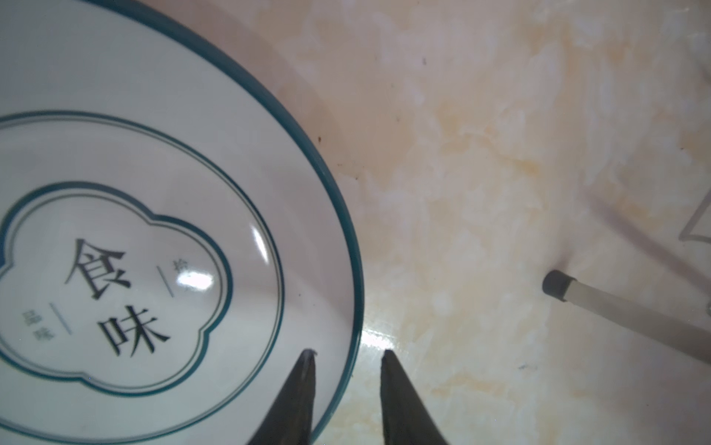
Q1. I need the distance from the fingertips to the navy-rimmed lettered plate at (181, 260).
A) 8 cm B) 11 cm
A1. A) 8 cm

